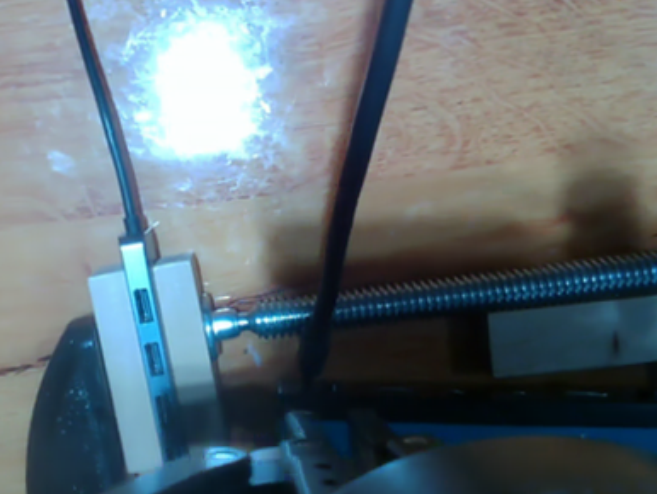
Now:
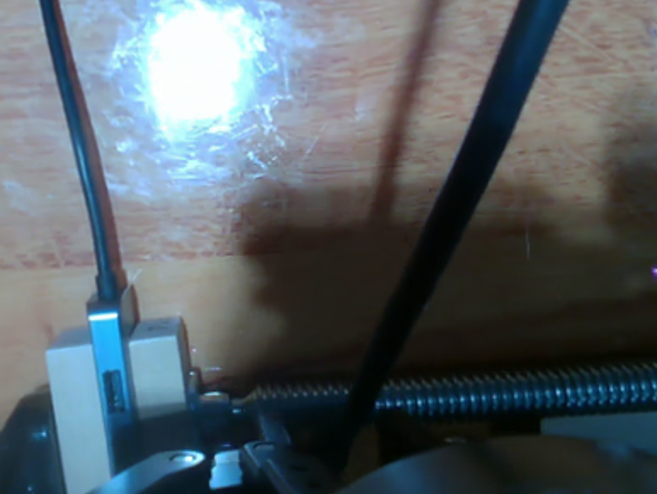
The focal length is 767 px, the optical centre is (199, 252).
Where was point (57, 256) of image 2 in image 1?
[91, 208]
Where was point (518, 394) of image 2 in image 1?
[465, 294]
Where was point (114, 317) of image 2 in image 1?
[141, 247]
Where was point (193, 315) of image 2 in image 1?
[203, 251]
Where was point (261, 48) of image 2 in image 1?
[245, 31]
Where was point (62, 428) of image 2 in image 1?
[104, 340]
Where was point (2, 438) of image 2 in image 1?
[55, 356]
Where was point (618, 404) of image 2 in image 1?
[548, 298]
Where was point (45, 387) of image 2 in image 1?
[88, 311]
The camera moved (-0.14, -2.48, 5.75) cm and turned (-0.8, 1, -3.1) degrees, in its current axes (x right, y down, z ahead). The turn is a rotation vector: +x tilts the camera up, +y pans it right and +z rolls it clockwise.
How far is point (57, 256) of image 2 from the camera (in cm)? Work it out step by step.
Match in image 1: (91, 208)
Lens distortion: small
Corrected for the turn = (91, 208) rotated by (0.8, -1, 3.1) degrees = (80, 191)
Parallax in y = 191 − 256 = -65 px
Pixels from centre = 191 − 252 = -61 px
Depth = (focal length × move down − pixels from centre × move ahead) ÷ parallax = (767 × (-2.48) − (-61) × 5.75) ÷ (-65) = (-1902.16 − (-350.75)) ÷ (-65) = -1551.41 ÷ (-65) = 23.9 cm
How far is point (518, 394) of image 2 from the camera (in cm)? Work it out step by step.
Match in image 1: (465, 294)
Lens distortion: small
Corrected for the turn = (465, 294) rotated by (0.8, -1, 3.1) degrees = (448, 297)
Parallax in y = 297 − 394 = -97 px
Pixels from centre = 297 − 252 = 45 px
Depth = (focal length × move down − pixels from centre × move ahead) ÷ parallax = (767 × (-2.48) − 45 × 5.75) ÷ (-97) = (-1902.16 − 258.75) ÷ (-97) = -2160.91 ÷ (-97) = 22.3 cm
